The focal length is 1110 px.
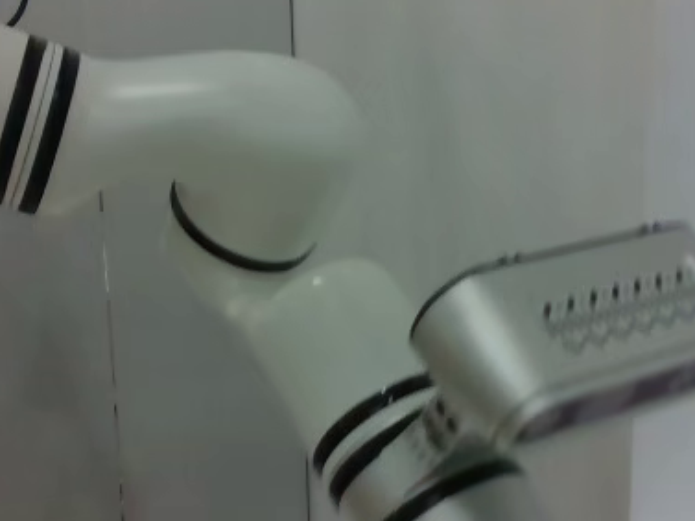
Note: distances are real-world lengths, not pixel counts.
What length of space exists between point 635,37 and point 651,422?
0.409 meters

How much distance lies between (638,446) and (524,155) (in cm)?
49.2

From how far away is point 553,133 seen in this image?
3.874ft

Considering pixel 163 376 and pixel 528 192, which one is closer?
pixel 528 192

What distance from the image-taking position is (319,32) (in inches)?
69.51

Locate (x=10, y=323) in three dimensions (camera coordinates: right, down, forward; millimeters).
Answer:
(-528, 99, 1748)

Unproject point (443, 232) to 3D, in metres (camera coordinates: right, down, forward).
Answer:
(0.122, -0.035, 1.427)

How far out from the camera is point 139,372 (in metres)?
1.828

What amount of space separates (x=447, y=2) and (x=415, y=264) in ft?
1.122

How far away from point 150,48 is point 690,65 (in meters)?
1.147

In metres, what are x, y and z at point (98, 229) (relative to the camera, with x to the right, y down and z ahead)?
(-0.394, -0.049, 1.776)

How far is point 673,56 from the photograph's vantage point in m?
0.769

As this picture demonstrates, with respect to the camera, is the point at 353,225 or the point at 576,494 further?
the point at 353,225

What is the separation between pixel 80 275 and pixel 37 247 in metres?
0.078

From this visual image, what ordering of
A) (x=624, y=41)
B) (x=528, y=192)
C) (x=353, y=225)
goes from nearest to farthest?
(x=624, y=41), (x=528, y=192), (x=353, y=225)

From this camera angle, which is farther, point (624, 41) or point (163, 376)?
point (163, 376)

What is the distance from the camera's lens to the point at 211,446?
1887mm

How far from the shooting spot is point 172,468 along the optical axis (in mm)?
1866

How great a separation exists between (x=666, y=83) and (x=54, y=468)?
51.79 inches

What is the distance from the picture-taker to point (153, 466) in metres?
1.854

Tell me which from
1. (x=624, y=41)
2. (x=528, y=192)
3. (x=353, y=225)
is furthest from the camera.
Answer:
(x=353, y=225)

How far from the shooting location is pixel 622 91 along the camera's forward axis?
42.20 inches

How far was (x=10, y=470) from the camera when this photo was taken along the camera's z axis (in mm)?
1775
